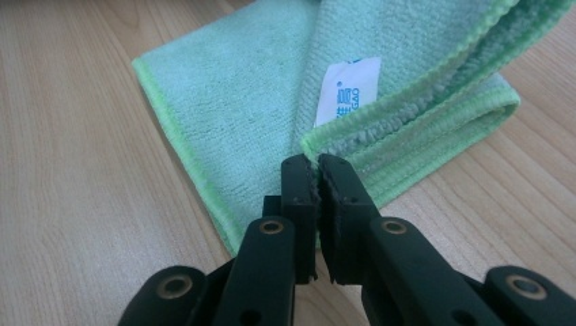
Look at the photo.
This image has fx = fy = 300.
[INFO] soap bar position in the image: not in frame
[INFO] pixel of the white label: (349, 88)
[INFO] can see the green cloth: 1
